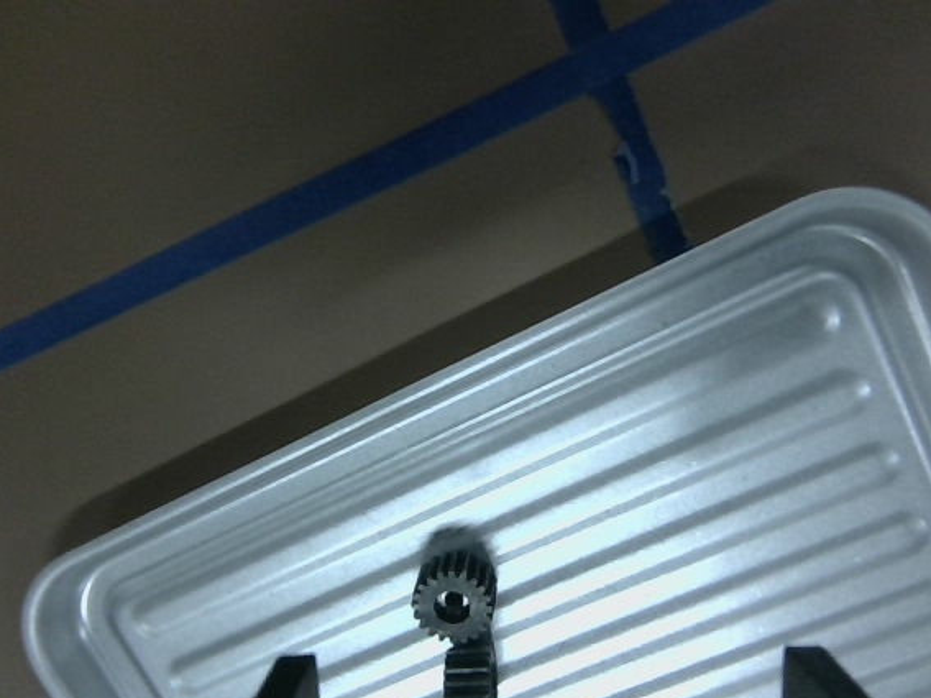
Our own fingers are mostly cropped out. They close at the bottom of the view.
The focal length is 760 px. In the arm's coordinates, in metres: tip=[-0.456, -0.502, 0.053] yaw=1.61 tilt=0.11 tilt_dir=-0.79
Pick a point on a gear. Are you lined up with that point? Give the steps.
Gear: pixel (455, 595)
Going straight down, the gripper lands at: (547, 579)
Gap right in the image ~ -0.023 m
Gap up in the image ~ -0.002 m
Image right, in the arm's axes = (cos(yaw), sin(yaw)) = (cos(1.61), sin(1.61)) = (-0.039, 0.999)
Image up, in the arm's axes = (-sin(yaw), cos(yaw)) = (-0.999, -0.039)
Move = gap right * image right + gap up * image up = -0.023 * (-0.039, 0.999) + (-0.002) * (-0.999, -0.039) = (0.003, -0.023) m
New position = tip + move = (-0.456, -0.502) + (0.003, -0.023) = (-0.453, -0.525) m
Distance to move = sqrt(0.003**2 + (-0.023)**2) = 0.023 m
Lined up (within 0.02 m)? 0.023 >= 0.02, so no
